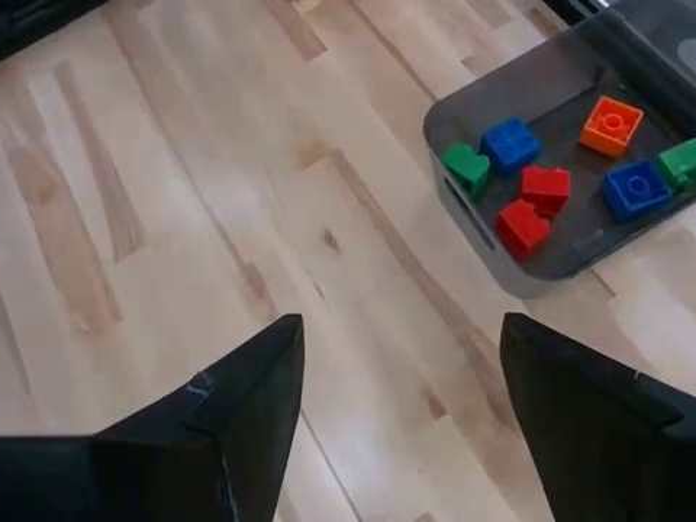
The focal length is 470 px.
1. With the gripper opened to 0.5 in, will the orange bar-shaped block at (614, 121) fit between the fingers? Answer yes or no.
No
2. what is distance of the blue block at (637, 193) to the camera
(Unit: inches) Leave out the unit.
12.8
